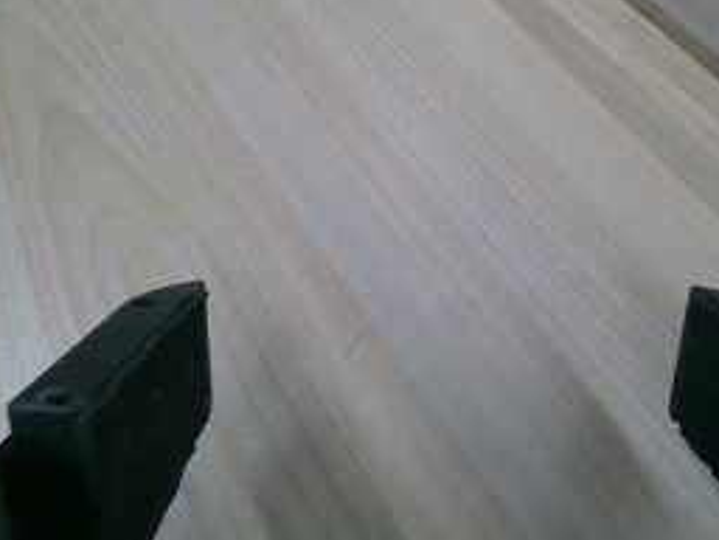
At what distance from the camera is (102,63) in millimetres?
167

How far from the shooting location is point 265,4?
174 millimetres

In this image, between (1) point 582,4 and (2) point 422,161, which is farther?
(1) point 582,4

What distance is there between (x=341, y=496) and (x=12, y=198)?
0.10 m

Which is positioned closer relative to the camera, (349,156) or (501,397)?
(501,397)

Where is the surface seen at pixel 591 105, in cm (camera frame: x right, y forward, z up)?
(5.8, 15.0, 4.1)

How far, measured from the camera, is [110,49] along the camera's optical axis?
169 mm

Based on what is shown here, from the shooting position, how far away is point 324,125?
0.500 ft

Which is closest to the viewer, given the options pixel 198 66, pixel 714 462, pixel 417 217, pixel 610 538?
pixel 714 462

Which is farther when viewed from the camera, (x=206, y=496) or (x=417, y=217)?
(x=417, y=217)

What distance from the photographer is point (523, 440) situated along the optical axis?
4.51 inches

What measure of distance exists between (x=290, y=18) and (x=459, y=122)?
0.06 metres

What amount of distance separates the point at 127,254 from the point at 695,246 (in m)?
0.13

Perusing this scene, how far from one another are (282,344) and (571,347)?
2.32 inches

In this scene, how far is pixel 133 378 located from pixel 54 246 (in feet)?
0.28

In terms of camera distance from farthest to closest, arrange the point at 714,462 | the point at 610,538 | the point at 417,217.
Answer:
1. the point at 417,217
2. the point at 610,538
3. the point at 714,462

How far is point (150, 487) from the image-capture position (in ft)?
0.24

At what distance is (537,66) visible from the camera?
0.16m

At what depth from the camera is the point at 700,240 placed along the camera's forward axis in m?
0.13

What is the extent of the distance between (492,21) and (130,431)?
0.14m

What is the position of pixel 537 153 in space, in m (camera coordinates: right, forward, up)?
(0.043, 0.145, 0.028)

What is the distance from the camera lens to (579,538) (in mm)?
106

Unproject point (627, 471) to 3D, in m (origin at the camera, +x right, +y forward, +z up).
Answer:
(0.050, 0.111, -0.037)
